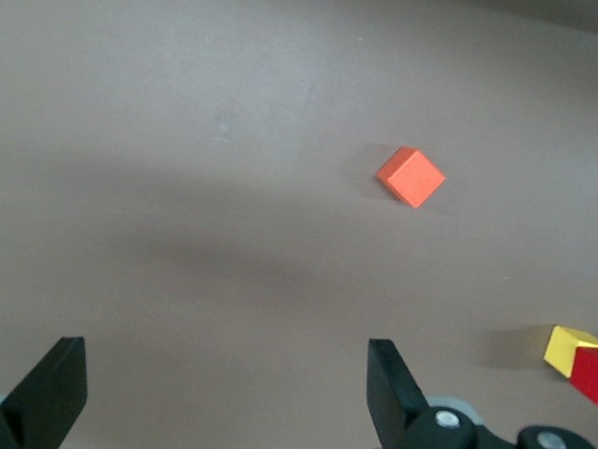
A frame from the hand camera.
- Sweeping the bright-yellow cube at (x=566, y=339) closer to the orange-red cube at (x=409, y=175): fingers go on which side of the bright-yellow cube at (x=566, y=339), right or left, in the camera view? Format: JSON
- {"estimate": "right"}
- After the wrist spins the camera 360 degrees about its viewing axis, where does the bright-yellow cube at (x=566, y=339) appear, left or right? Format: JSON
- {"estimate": "right"}
